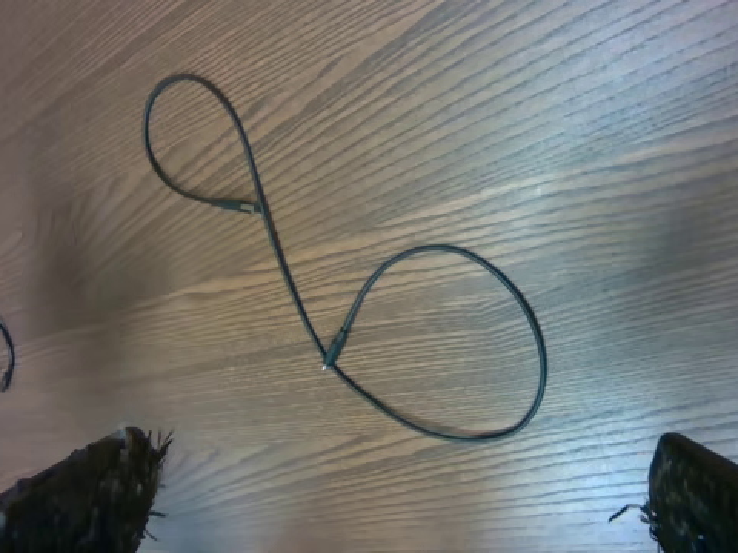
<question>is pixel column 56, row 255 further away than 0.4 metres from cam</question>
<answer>Yes.</answer>
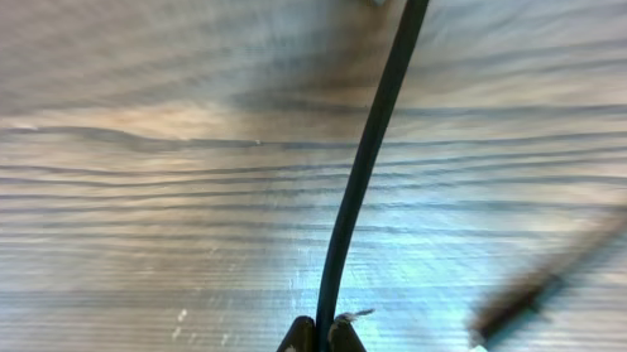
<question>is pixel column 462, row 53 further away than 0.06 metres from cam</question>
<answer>Yes.</answer>
